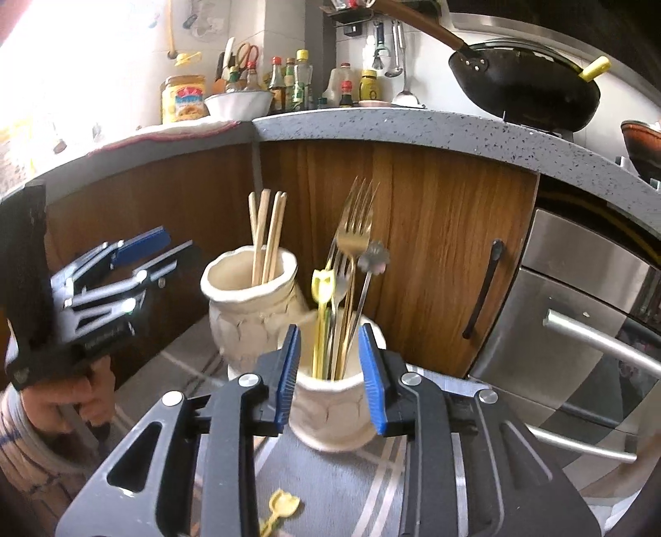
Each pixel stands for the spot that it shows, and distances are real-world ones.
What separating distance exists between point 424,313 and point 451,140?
0.256m

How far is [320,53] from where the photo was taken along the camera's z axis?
2.325 ft

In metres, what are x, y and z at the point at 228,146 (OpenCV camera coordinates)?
(-0.185, -0.232, 0.408)

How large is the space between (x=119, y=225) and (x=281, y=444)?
1.251 feet

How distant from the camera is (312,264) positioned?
49.3 cm

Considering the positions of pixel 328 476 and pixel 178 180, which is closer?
pixel 328 476

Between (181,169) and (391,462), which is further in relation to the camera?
(181,169)

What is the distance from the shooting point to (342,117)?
0.293 metres

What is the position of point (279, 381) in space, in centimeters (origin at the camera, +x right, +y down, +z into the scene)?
(-1.6, 3.7, 7.8)

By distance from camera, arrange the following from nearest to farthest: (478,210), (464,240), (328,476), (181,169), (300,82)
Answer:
1. (328,476)
2. (478,210)
3. (464,240)
4. (181,169)
5. (300,82)

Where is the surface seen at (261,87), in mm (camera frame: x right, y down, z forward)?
(-220, -612, 668)

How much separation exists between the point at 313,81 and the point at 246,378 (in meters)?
0.990

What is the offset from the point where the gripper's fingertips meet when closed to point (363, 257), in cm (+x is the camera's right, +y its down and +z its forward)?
(2.8, -4.7, 7.3)

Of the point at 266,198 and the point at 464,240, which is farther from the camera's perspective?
the point at 464,240

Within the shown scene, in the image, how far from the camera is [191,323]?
465 mm

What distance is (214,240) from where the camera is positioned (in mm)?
459

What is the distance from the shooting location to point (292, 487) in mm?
173

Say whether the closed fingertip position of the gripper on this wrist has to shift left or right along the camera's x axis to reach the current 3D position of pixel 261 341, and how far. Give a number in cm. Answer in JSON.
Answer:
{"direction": "left", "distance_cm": 5.4}

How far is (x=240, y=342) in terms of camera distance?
0.193 metres

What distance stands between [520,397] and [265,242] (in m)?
0.462

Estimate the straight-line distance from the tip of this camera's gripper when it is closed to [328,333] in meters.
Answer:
0.078

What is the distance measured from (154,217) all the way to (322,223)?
29.2 cm

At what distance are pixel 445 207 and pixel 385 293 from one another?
0.579 feet

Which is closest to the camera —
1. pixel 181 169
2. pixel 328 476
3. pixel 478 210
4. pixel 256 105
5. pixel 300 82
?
pixel 328 476

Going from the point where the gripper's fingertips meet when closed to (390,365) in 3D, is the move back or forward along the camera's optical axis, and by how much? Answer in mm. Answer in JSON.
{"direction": "back", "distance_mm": 44}

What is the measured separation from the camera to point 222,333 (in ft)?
0.644

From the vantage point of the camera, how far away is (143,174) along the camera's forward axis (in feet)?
0.984
